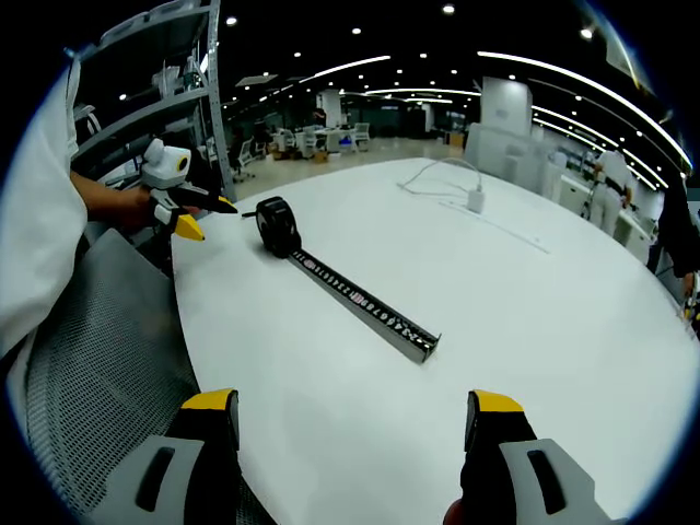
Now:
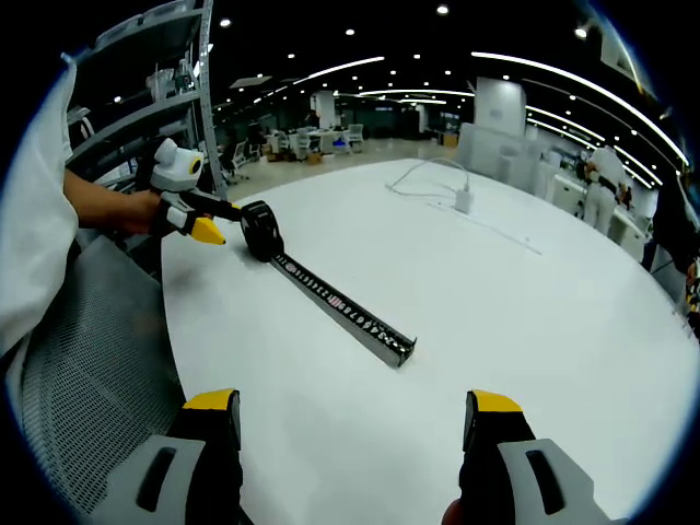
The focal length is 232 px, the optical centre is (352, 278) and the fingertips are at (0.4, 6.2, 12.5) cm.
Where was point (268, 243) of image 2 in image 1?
[285, 239]
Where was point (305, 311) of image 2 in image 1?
[324, 307]
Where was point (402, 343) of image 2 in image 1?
[427, 339]
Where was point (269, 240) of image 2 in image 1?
[286, 236]
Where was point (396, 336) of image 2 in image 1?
[420, 332]
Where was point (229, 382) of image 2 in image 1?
[233, 381]
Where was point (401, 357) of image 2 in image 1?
[426, 352]
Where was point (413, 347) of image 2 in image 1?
[437, 343]
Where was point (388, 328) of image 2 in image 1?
[412, 325]
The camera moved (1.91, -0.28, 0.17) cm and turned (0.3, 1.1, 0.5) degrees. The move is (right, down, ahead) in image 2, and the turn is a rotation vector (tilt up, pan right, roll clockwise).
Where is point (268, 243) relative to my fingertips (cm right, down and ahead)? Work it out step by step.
Match in image 1: (285, 239)
Lens distortion: too large to triangulate
Depth ≈ 32.7 cm
Right of the camera ≈ -12.6 cm
Down from the camera ≈ -5.2 cm
From the fingertips = (right, down, depth) - fingertips = (-12.6, -5.2, 32.7) - (0.4, 6.2, 12.5) = (-13.0, -11.4, 20.2) cm
Between the fingers? no
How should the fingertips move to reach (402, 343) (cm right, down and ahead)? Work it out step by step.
Match in image 1: (427, 339)
Lens distortion: too large to triangulate
Depth ≈ 20.7 cm
Right of the camera ≈ 4.7 cm
Down from the camera ≈ 6.1 cm
From the fingertips = (right, down, depth) - fingertips = (4.7, 6.1, 20.7) - (0.4, 6.2, 12.5) = (4.3, -0.1, 8.2) cm
Between the fingers? no
